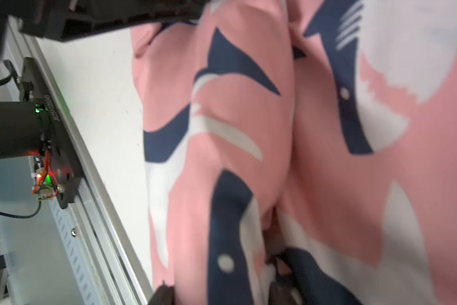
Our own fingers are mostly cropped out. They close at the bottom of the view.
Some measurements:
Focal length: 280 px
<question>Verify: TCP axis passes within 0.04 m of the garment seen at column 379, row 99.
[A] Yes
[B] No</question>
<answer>[B] No</answer>
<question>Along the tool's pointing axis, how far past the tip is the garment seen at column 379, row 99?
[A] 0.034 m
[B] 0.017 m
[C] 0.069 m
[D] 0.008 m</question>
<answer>[A] 0.034 m</answer>
